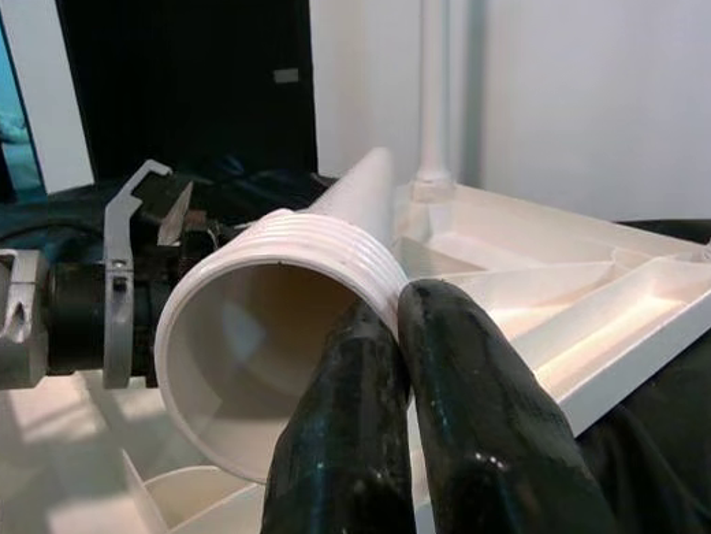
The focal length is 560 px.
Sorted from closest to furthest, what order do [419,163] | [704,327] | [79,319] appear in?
[79,319] < [704,327] < [419,163]

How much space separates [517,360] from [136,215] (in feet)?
0.71

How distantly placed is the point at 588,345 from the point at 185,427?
333mm

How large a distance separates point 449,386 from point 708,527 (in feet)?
0.90

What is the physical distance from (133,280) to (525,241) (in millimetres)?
394

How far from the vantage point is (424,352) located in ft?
0.24

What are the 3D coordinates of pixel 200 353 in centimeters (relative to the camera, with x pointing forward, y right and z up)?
(11.9, -3.3, -1.8)

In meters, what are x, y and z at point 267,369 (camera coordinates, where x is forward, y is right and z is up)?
(0.136, -0.021, -0.025)

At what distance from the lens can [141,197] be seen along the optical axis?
25.5 cm

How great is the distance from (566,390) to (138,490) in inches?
8.70

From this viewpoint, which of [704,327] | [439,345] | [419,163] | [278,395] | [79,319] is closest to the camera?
[439,345]

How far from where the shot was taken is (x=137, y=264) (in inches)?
9.33

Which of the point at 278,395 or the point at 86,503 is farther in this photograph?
the point at 86,503

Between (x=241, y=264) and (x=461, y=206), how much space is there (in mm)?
529

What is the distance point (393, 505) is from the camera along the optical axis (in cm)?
6.1

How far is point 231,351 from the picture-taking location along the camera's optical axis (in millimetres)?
130

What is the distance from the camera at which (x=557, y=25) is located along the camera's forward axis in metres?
0.63

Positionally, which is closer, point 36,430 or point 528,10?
point 36,430

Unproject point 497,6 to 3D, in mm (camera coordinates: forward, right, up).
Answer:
(673, 174, 320)

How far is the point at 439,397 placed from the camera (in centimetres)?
6.7

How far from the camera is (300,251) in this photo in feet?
0.31

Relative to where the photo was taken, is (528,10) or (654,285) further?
(528,10)

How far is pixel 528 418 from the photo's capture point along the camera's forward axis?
63 mm
